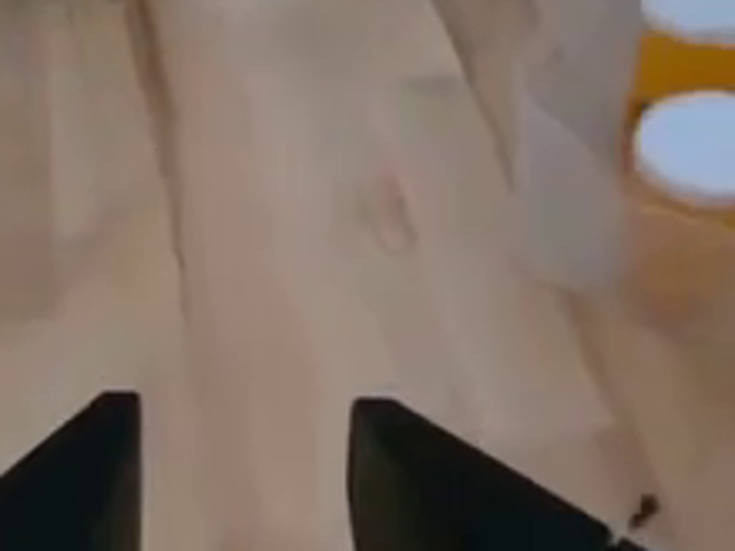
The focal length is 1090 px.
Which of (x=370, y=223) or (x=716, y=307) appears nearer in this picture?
(x=716, y=307)

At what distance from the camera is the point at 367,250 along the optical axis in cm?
42.7

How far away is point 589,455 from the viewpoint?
0.370 m

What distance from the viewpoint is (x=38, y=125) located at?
1.551 feet

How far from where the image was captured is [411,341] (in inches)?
15.68

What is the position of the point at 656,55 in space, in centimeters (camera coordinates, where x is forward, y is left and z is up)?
(41.7, -10.1, 8.0)

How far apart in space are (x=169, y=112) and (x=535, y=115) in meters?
0.182

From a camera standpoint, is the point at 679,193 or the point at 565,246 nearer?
the point at 679,193

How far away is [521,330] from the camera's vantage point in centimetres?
40.2

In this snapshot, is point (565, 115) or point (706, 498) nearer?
point (706, 498)

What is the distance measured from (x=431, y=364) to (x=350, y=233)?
0.069 m

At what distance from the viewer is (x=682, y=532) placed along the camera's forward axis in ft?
1.159

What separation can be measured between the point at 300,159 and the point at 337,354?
4.09 inches

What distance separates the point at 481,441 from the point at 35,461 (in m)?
0.295

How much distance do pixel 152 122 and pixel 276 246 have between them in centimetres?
9.5

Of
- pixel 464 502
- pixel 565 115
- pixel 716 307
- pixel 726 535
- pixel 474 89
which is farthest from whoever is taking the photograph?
pixel 474 89

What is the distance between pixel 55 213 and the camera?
0.436 metres

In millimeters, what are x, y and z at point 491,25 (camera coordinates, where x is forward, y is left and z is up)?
(521, -55, 116)

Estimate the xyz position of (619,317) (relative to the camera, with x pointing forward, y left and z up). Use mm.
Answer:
(407, -86, -15)

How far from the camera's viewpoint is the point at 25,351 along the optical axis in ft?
1.272

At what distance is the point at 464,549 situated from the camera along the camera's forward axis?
7.9 cm

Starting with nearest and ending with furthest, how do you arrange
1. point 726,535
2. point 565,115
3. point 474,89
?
point 726,535
point 565,115
point 474,89

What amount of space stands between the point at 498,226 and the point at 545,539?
36.3 centimetres
